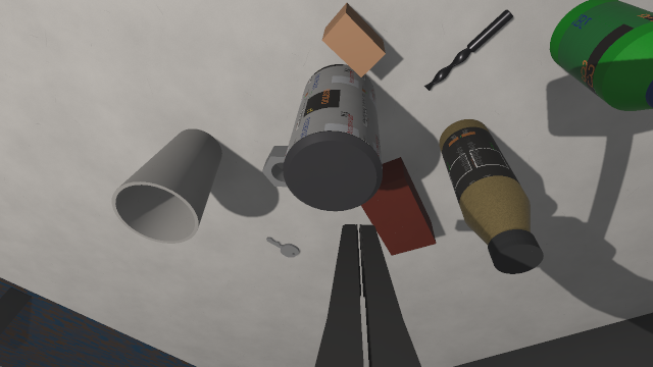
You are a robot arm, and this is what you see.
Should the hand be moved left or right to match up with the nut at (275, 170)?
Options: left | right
left

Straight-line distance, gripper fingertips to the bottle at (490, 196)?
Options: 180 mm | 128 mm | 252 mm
128 mm

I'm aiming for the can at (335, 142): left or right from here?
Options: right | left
left

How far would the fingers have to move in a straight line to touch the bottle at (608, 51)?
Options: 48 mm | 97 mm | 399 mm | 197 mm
197 mm

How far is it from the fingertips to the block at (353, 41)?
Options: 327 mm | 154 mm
154 mm

